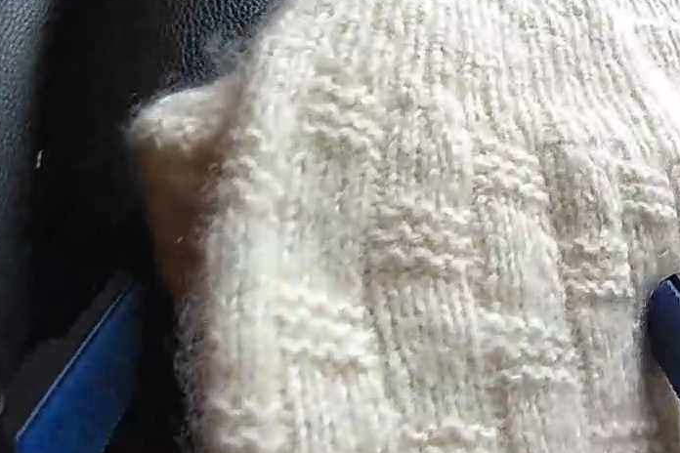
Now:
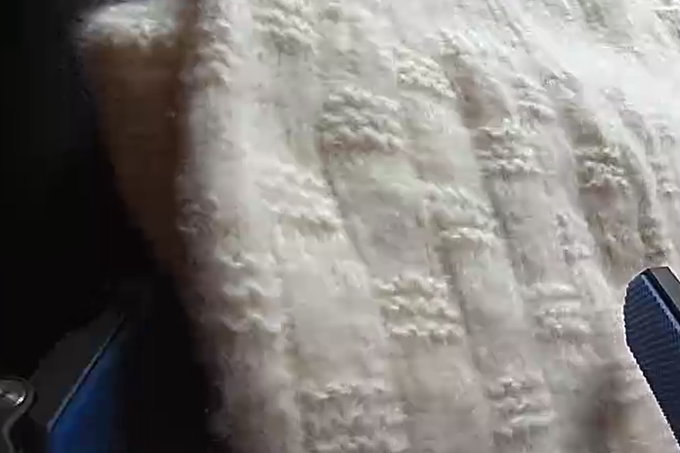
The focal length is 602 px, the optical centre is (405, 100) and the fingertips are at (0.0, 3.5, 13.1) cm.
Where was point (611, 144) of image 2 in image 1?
out of view
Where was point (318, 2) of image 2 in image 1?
[387, 88]
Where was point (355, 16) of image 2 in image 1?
[431, 103]
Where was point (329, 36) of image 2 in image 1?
[395, 131]
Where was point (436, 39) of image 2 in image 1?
[537, 123]
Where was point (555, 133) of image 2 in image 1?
[667, 239]
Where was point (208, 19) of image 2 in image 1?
[240, 125]
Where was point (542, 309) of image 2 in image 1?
out of view
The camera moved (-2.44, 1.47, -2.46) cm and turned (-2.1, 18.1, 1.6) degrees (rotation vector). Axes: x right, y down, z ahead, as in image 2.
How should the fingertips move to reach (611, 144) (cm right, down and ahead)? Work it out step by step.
In image 1: out of view, so can't triangulate
Depth ≈ 17.3 cm
Right of the camera ≈ 6.2 cm
Down from the camera ≈ 1.3 cm
Offset = (right, down, depth) - fingertips = (6.2, 1.3, 17.3) - (0.0, 3.5, 13.1) = (6.2, -2.2, 4.2) cm
Would closing now pinch that exact spot? no
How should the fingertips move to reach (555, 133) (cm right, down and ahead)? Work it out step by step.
In image 1: (667, 239)
Lens distortion: too large to triangulate
Depth ≈ 16.3 cm
Right of the camera = (x - centre x) * depth / focal length = (555 - 405) * 16.3 / 602 = 4.1 cm
Down from the camera = (y - centre y) * depth / focal length = (133 - 100) * 16.3 / 602 = 0.9 cm
Offset = (right, down, depth) - fingertips = (4.1, 0.9, 16.3) - (0.0, 3.5, 13.1) = (4.1, -2.6, 3.2) cm
Would closing now pinch that exact spot? no
